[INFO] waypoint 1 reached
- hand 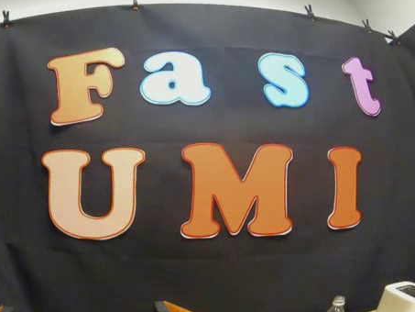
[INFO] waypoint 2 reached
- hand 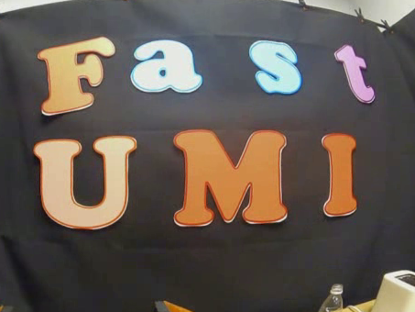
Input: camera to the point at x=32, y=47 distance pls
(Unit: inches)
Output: 31.5
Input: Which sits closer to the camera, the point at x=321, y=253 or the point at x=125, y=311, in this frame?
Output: point at x=125, y=311
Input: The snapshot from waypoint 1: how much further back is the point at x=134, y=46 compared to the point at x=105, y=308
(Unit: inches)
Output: 6.4
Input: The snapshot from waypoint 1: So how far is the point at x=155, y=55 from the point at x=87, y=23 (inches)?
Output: 11.6
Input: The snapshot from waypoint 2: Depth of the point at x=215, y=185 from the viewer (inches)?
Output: 32.4
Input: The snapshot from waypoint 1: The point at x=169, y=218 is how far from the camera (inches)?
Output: 31.2
